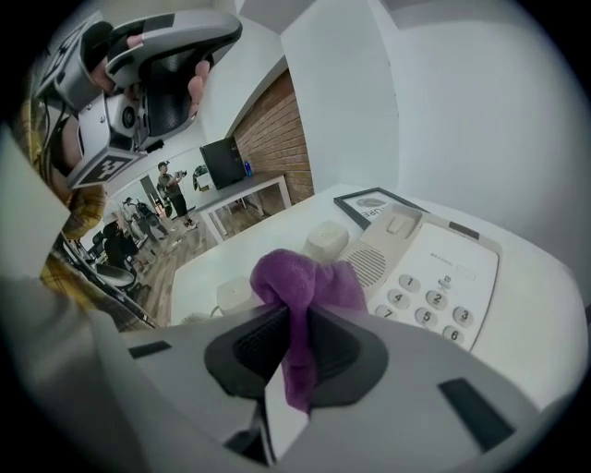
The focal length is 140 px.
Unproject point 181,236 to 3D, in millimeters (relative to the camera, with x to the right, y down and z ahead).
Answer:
(-2885, 75, 2861)

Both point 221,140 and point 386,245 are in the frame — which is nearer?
point 386,245

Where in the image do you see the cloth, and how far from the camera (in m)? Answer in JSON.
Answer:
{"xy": [300, 276], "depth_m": 0.103}

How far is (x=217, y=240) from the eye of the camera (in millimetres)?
1086

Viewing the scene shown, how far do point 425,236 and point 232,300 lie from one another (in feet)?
0.75

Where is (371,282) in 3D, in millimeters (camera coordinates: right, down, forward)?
(71, 47, 122)

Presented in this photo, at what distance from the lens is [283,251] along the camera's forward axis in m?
0.11

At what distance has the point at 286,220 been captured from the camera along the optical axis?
359 millimetres

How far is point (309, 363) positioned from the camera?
0.09m

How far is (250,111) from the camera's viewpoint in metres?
1.09

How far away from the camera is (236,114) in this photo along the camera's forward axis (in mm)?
1080

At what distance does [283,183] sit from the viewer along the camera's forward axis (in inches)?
49.42

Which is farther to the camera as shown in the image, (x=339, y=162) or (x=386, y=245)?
(x=339, y=162)

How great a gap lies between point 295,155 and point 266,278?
3.568ft

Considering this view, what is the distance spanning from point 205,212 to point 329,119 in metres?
1.02

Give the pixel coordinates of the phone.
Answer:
(434, 283)

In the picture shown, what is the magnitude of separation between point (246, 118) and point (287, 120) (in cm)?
80.1

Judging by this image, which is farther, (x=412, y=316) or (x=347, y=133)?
(x=347, y=133)

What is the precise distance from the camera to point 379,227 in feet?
0.53
